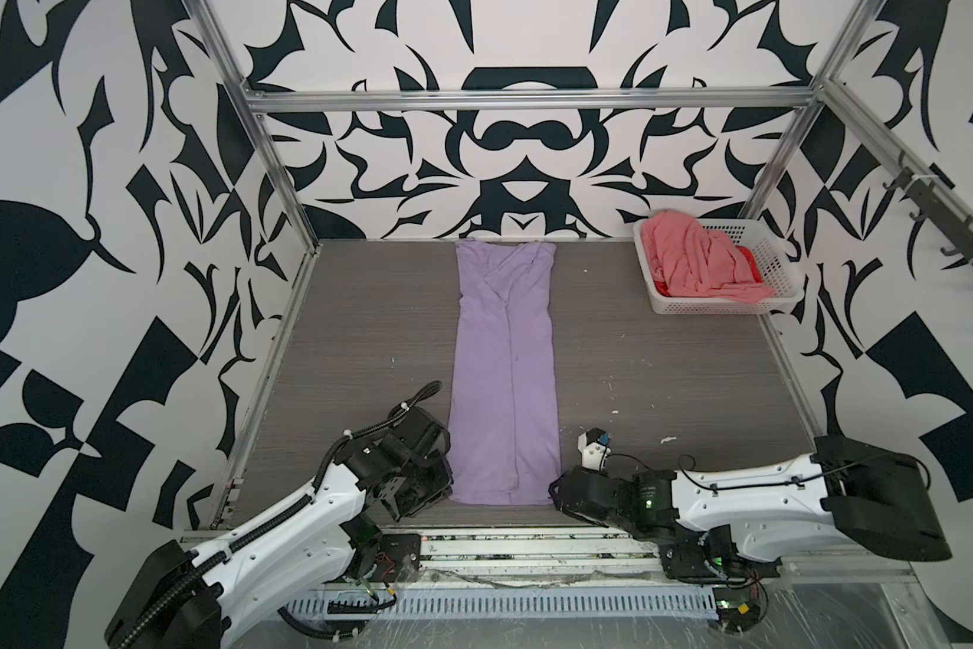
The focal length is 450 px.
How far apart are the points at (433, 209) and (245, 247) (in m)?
0.456
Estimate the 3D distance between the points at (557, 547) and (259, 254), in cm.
88.2
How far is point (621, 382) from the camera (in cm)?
97.0
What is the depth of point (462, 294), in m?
1.098
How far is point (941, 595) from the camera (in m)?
0.722
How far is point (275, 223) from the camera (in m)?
1.118
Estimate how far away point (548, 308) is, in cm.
108.1
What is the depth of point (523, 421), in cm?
90.2
